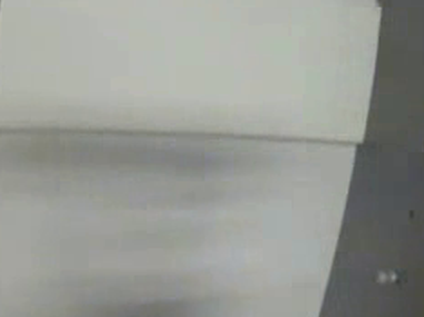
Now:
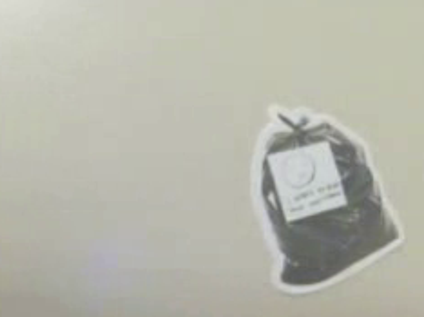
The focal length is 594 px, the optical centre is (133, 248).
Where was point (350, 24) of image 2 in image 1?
out of view
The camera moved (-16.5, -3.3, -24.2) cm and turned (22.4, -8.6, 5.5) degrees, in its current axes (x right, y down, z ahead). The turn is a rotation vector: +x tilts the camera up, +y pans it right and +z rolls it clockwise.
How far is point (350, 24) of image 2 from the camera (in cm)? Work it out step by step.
Same point in image 1: out of view, so can't triangulate
Estimated depth ≈ 15.0 cm
